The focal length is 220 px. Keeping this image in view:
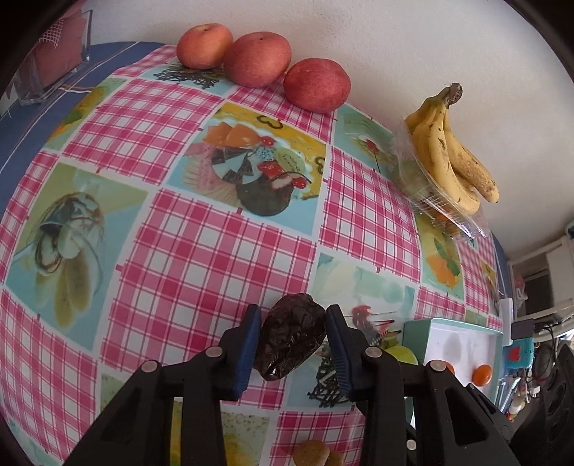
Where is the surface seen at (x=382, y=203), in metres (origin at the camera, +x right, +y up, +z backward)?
(0.096, 0.051, -0.211)

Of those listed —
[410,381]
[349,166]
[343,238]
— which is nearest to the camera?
[410,381]

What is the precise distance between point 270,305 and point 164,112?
189 millimetres

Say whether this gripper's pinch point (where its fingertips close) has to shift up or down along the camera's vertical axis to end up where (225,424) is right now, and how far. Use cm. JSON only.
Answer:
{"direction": "down", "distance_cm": 7.4}

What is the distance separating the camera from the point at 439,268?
8.73 inches

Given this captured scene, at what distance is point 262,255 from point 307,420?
0.12 meters

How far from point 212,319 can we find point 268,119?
0.19 m

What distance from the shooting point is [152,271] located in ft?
0.38

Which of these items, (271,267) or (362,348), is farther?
(271,267)

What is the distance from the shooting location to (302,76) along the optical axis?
179mm

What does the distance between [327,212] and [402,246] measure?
9.0 centimetres

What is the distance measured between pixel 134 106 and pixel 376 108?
0.32 m

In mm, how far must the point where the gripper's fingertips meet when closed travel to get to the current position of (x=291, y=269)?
31

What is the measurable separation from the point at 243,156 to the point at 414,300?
0.672ft

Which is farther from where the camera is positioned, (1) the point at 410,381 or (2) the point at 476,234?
(2) the point at 476,234

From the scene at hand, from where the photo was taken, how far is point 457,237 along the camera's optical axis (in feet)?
0.93

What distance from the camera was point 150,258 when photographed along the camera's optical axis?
0.383ft

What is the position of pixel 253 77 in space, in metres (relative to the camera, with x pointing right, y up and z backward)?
(-0.040, 0.190, -0.180)

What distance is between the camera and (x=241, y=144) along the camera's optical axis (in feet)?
0.54

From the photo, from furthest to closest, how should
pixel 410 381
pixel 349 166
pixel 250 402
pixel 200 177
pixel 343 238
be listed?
pixel 349 166 > pixel 343 238 > pixel 200 177 > pixel 250 402 > pixel 410 381

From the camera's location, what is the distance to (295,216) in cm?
16.3

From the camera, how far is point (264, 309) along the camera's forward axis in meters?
0.14

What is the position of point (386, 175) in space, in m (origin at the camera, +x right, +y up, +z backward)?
(0.117, 0.094, -0.241)

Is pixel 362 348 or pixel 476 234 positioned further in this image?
pixel 476 234

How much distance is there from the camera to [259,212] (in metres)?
0.15

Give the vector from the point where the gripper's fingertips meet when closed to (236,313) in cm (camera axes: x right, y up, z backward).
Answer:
(-3.4, -0.3, 0.1)

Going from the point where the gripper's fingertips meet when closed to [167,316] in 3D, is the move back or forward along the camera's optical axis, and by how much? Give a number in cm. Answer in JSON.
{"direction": "back", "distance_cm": 1.8}
